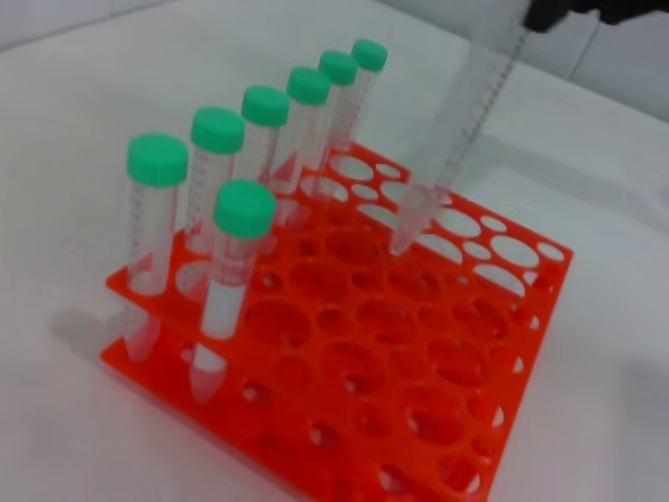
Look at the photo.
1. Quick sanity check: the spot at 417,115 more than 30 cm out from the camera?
yes
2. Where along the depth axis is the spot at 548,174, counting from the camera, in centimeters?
58.6 cm
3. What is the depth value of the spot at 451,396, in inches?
9.9 in
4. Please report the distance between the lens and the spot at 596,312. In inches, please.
17.1 in
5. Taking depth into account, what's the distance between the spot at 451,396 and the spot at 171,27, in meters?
0.480 m
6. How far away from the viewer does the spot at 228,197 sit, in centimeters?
20.8 cm
